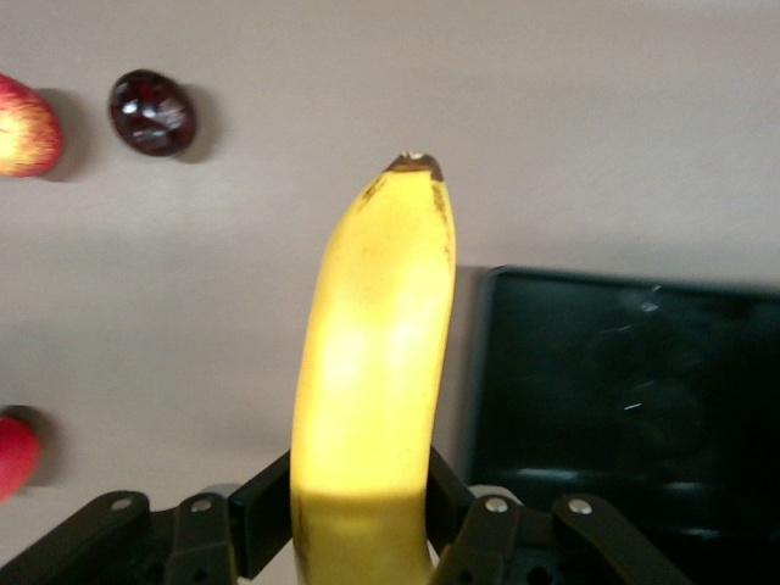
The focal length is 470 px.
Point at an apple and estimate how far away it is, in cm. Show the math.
Pixel: (31, 133)
Endpoints: (31, 89), (31, 174)
Size in the image = 174 − 89 = 85 px
True size ≈ 6.2 cm
Distance = focal length × true size ÷ size in the image = 470 × 6.2 ÷ 85 = 34.3 cm
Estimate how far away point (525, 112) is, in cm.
37.2
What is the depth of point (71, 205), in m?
0.396
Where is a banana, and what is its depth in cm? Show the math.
Pixel: (369, 378)
Endpoints: (301, 364), (440, 375)
Size in the image = √((440 − 301)² + (375 − 364)²) = 139 px
True size ≈ 3.5 cm
Distance = focal length × true size ÷ size in the image = 470 × 3.5 ÷ 139 = 11.8 cm
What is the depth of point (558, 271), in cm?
39.0
